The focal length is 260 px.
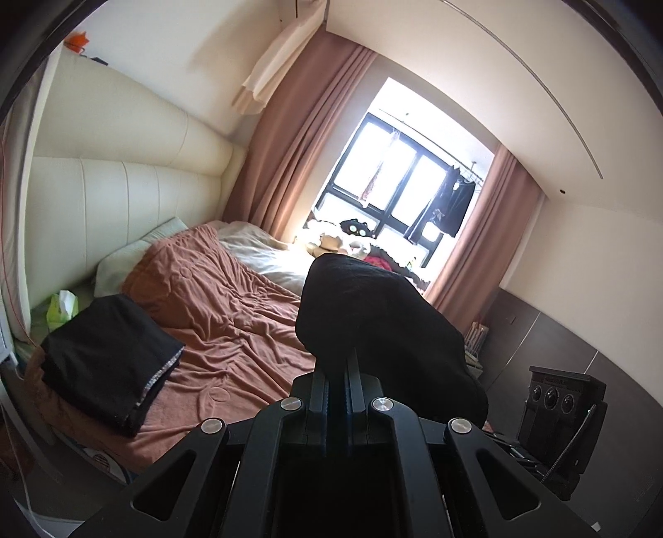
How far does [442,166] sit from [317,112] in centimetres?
171.2

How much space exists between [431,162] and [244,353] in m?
2.810

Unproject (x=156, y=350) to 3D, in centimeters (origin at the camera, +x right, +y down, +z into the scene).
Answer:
(-36.8, 13.0, 43.2)

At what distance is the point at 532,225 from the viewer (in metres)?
1.931

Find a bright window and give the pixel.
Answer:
(385, 166)

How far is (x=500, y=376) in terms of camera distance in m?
1.732

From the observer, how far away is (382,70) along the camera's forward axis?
4.844 feet

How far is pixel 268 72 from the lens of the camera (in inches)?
39.75

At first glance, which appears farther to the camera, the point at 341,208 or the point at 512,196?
the point at 341,208

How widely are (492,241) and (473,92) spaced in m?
1.283

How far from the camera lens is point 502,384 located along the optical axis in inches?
65.87

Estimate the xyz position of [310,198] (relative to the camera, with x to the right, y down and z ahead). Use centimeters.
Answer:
(-16.4, -67.4, 184.4)

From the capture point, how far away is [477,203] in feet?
6.051

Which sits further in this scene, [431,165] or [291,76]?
[431,165]

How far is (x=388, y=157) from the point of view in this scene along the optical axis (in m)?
2.047

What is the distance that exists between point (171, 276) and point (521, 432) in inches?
33.58

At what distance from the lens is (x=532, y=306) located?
1.703m

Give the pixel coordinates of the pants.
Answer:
[372,315]

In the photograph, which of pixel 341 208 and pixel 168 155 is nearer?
pixel 168 155
